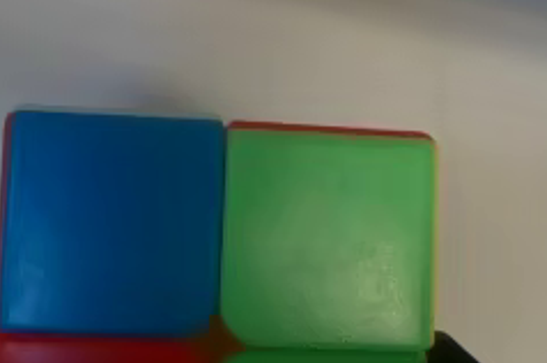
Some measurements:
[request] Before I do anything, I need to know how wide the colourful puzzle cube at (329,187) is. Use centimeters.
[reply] roughly 2.5 cm
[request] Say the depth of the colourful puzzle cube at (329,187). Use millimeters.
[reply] roughly 91 mm
